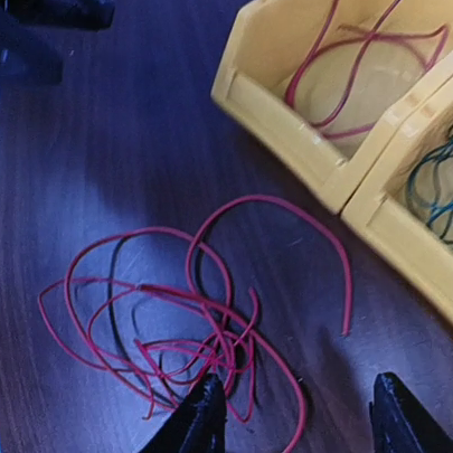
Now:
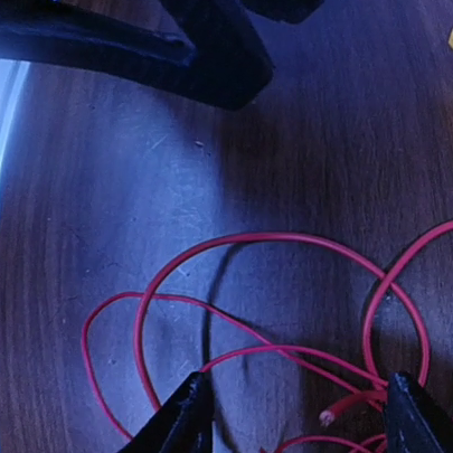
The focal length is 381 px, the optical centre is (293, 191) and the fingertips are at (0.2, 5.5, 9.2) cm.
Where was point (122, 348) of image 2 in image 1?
[61, 307]
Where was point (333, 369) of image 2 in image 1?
[176, 297]
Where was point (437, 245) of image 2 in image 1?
[225, 216]
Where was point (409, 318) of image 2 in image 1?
[216, 261]
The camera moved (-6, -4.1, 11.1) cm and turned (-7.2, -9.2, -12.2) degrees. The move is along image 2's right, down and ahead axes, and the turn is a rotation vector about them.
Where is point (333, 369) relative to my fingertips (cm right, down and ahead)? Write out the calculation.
In image 1: (176, 297)
Lens distortion: large, but it mostly cancels out here
Corrected for the turn = (176, 297) rotated by (7.2, 9.2, 12.2) degrees = (228, 225)
Parallax in y = 225 − 369 = -144 px
Pixels from centre = 225 − 191 = 34 px
Depth = (focal length × move down − pixels from centre × move ahead) / parallax = (381 × (-4.1) − 34 × 11.1) / (-144) = (-1562.1 − 377.4) / (-144) = -1939.5 / (-144) = 13.5 cm
Right of the camera ≈ 1.6 cm
Down from the camera ≈ 6.8 cm
Offset = (right, down, depth) − fingertips = (1.6, 6.8, 13.5) − (0.2, 5.5, 9.2) = (1.4, 1.3, 4.3) cm
Between the fingers? no
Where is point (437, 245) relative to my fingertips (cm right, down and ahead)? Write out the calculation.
In image 1: (225, 216)
Lens distortion: too large to triangulate
Estimated depth ≈ 14.0 cm
Right of the camera ≈ 5.7 cm
Down from the camera ≈ 2.1 cm
Offset = (right, down, depth) − fingertips = (5.7, 2.1, 14.0) − (0.2, 5.5, 9.2) = (5.5, -3.4, 4.8) cm
Between the fingers? no
